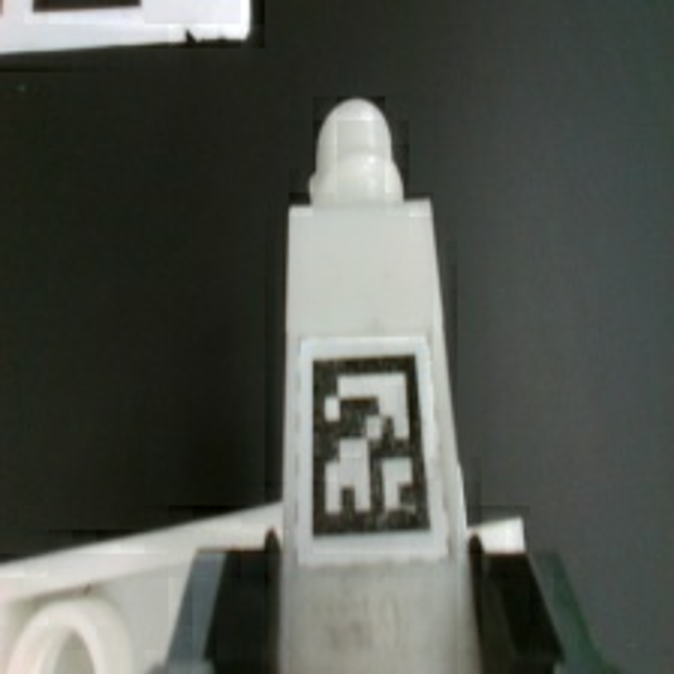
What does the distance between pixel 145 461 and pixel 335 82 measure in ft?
0.41

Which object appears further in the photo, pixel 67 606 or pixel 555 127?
pixel 555 127

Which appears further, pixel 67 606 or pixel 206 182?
pixel 206 182

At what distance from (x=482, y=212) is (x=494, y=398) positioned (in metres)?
0.05

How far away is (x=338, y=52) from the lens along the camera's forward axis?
22.5 cm

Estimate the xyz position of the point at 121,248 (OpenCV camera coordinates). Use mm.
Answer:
(-93, -20, 202)

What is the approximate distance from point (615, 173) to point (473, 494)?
0.376 feet

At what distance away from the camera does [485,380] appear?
20.8cm

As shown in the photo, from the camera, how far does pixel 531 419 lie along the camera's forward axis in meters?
0.21

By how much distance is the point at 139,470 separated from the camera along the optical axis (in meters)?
0.19

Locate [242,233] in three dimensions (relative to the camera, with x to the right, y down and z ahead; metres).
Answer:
(-0.044, -0.024, 0.208)

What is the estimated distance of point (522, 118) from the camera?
0.749ft

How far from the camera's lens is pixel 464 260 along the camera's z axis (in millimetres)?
216

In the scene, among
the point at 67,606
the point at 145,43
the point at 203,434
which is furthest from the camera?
the point at 145,43

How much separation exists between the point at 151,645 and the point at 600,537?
0.18 metres

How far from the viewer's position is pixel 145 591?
0.601ft

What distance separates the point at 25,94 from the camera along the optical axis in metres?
0.21

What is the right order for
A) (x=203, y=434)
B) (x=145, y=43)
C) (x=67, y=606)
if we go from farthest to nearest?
(x=145, y=43), (x=203, y=434), (x=67, y=606)

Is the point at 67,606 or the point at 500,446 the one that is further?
the point at 500,446

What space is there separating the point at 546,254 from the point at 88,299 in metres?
0.20

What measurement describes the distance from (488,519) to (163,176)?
162 millimetres

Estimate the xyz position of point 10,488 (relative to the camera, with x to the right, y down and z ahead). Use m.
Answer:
(-0.129, 0.034, 0.185)

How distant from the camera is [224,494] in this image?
0.629 feet
